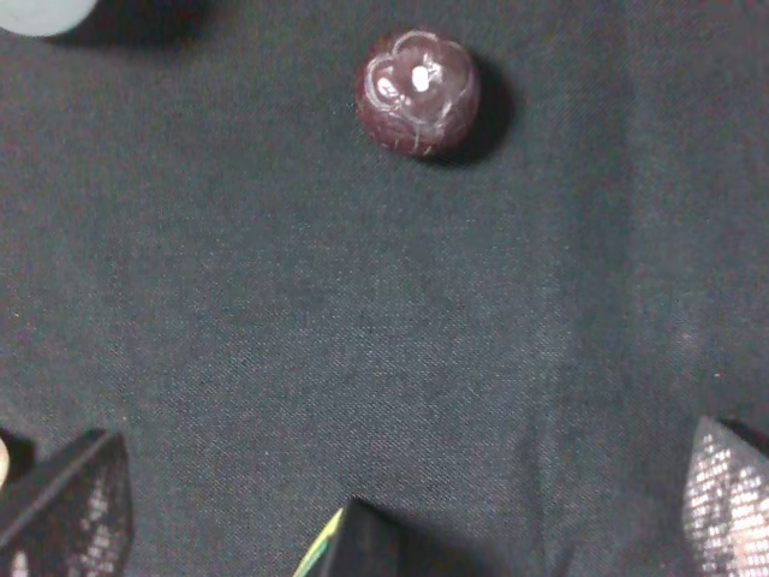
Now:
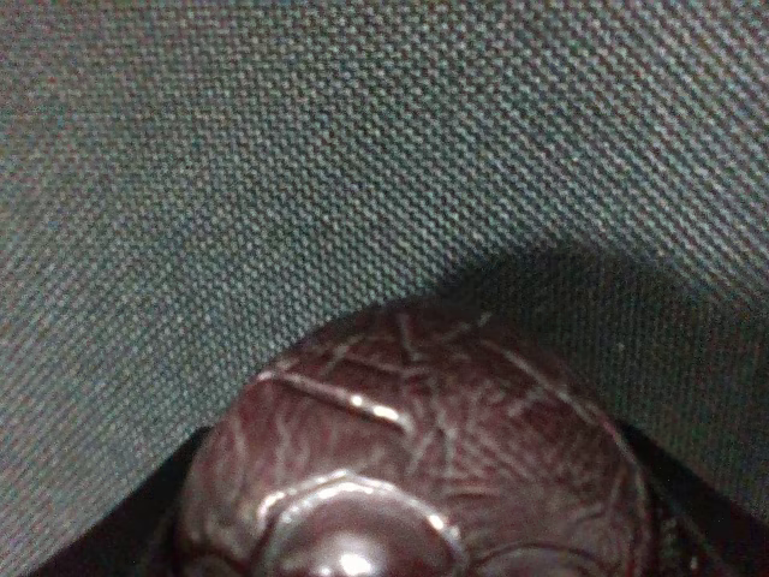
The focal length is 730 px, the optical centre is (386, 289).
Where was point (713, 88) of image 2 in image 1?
out of view
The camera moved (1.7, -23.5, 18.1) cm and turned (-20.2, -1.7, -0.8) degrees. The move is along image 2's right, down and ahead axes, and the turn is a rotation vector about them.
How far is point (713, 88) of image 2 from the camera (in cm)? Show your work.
Match in image 1: out of view, so can't triangulate
Estimated depth: about 11.4 cm
